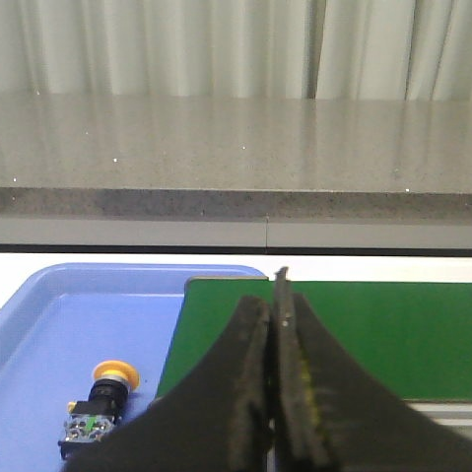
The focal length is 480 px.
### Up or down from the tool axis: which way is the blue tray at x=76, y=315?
down

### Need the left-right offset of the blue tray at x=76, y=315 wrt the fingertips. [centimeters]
left 19.2 cm

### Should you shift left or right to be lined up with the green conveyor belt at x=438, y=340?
right

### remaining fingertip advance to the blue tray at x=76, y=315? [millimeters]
335 mm

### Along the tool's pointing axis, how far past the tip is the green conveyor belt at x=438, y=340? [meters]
0.221 m

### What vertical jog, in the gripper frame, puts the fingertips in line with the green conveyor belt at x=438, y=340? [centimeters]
down 15.0 cm

